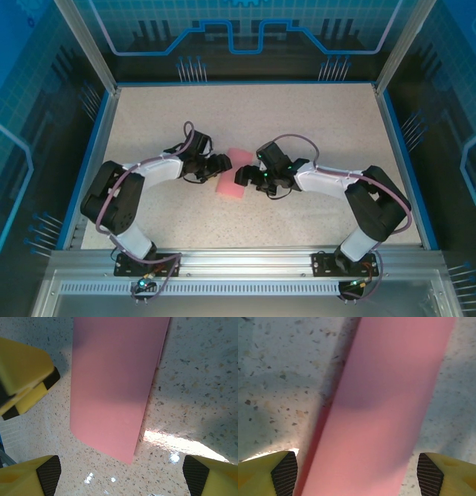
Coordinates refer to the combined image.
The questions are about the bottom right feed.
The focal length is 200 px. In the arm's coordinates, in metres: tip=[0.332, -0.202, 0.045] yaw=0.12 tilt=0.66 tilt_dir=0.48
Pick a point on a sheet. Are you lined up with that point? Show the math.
Sheet: pixel (390, 393)
Spot straight below the gripper: (324, 433)
Offset right in the image ≈ 0.053 m
Offset up in the image ≈ 0.018 m
Image right, in the arm's axes = (cos(yaw), sin(yaw)) = (cos(0.12), sin(0.12)) = (0.993, 0.120)
Image up, in the arm's axes = (-sin(yaw), cos(yaw)) = (-0.120, 0.993)
Move = offset right × image right + offset up × image up = 0.053 × (0.993, 0.120) + 0.018 × (-0.120, 0.993) = (0.050, 0.024) m
Goal = tip + move = (0.332, -0.202) + (0.050, 0.024) = (0.382, -0.178) m
Distance to move = √(0.050² + 0.024²) = 0.055 m
Lined up (within 0.02 m)? 0.055 ≥ 0.02, so no
